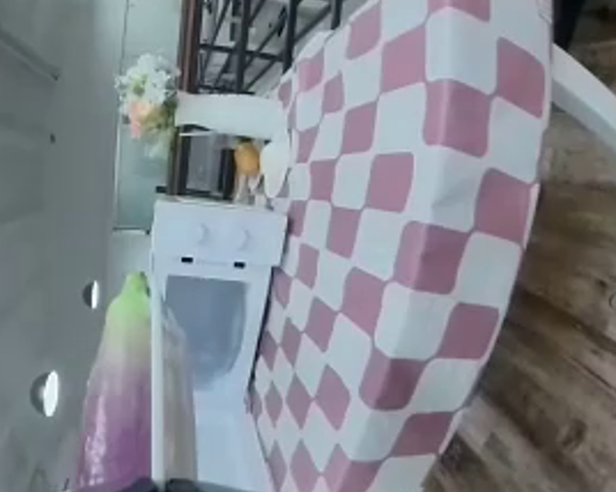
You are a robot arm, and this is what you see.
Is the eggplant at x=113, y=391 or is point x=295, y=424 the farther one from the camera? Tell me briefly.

Probably point x=295, y=424.

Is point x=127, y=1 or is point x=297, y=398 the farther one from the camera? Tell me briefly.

Probably point x=127, y=1.

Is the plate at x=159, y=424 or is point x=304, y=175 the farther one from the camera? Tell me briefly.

Probably point x=304, y=175.

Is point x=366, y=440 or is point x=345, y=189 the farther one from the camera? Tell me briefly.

Probably point x=345, y=189.

